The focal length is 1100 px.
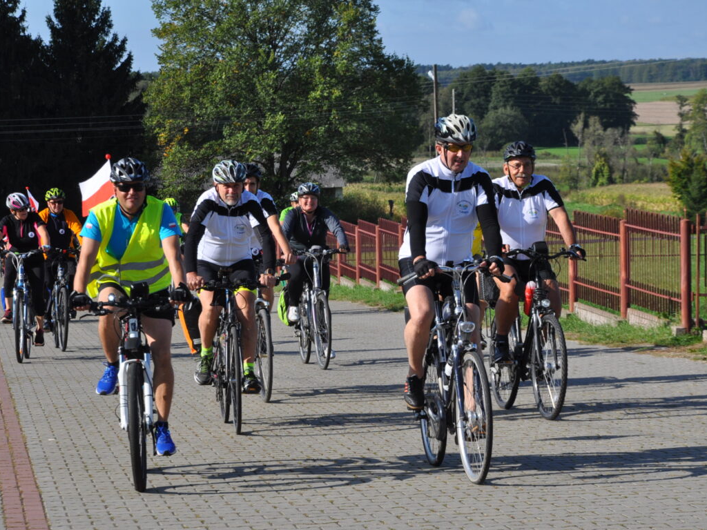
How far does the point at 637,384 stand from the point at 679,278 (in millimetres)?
4005

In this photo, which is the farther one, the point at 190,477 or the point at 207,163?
the point at 207,163

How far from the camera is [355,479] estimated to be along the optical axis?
613cm

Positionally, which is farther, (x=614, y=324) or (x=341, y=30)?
(x=341, y=30)

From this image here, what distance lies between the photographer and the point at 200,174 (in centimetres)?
6215

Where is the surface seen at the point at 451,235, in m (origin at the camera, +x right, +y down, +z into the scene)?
(0.60, -0.18, 6.68)

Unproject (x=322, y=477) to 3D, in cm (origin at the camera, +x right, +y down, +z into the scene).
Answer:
(-17, 120, 620)

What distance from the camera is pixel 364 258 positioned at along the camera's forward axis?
2481 cm

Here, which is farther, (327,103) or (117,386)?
(327,103)

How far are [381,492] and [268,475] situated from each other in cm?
80

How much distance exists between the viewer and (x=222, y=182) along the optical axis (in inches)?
324

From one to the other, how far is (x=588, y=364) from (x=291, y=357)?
332 centimetres

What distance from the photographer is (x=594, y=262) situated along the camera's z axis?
49.5 ft

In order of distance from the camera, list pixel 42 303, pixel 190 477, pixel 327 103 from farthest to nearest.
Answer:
pixel 327 103
pixel 42 303
pixel 190 477

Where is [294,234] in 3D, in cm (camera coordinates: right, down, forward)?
(-62, -32, 1163)

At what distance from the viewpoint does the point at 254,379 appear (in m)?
7.87

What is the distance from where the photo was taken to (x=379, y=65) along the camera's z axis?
59.9 metres

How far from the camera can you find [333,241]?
89.8 feet

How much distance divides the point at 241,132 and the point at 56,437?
5251 centimetres

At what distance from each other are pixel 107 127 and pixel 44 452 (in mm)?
55229

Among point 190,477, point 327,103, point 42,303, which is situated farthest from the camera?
point 327,103

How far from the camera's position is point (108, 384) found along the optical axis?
691 centimetres

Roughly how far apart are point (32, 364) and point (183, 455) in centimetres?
563
